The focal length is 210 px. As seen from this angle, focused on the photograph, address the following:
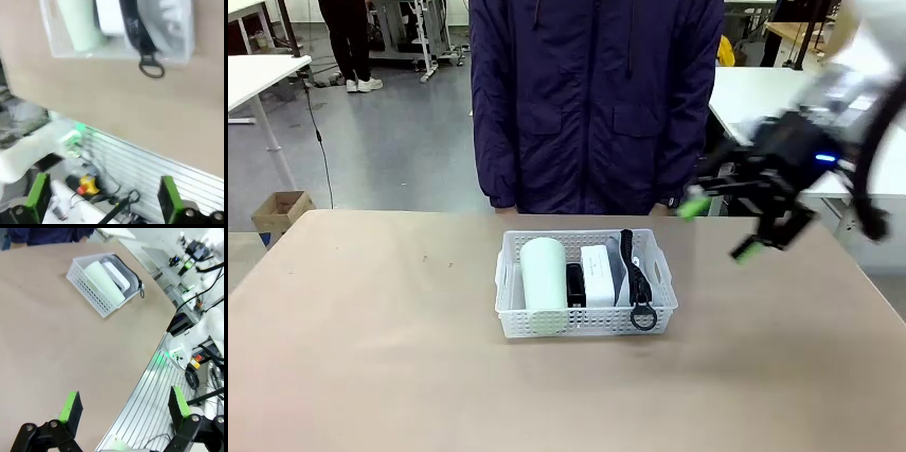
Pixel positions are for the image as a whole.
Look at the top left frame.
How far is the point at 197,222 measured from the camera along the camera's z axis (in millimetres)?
89

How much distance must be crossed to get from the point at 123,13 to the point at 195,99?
15.7 centimetres

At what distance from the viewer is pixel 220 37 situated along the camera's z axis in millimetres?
222

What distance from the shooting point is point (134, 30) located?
8.55 inches

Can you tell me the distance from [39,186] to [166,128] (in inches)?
10.39

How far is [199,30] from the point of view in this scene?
23.3 cm

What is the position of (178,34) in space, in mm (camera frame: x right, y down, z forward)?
(83, -95, 233)

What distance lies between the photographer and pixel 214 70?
246mm

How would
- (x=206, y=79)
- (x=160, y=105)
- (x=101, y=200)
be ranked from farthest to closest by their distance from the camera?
(x=101, y=200) > (x=160, y=105) > (x=206, y=79)

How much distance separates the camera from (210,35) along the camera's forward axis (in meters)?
0.228

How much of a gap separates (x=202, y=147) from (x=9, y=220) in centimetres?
29.8

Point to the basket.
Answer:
(109, 53)

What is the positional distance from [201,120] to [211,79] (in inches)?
2.59

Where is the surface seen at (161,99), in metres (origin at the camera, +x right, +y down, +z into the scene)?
(0.077, -0.020, 0.316)

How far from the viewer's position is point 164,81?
0.972ft

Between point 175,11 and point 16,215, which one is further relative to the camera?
point 175,11

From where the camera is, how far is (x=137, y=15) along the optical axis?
8.15 inches

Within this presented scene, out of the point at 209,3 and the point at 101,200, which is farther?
the point at 101,200
